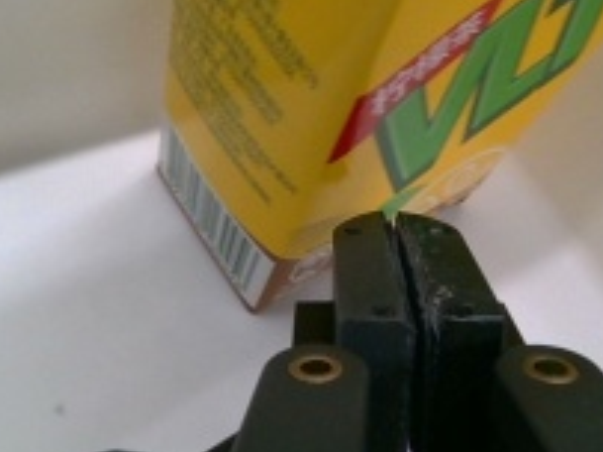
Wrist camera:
please estimate depth for the yellow carton located at (396, 49)
Report lengths in cm. Round it. Just the number.
8
Tell me the distance from the viewpoint to pixel (78, 43). Report lengths in cm. Round it. Just the number.
13
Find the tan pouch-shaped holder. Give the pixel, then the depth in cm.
tan pouch-shaped holder not found
What's the as-the-crow-flies distance from pixel (69, 90) to pixel (310, 120)? Report lengths in cm. Round it. Just the number.
7
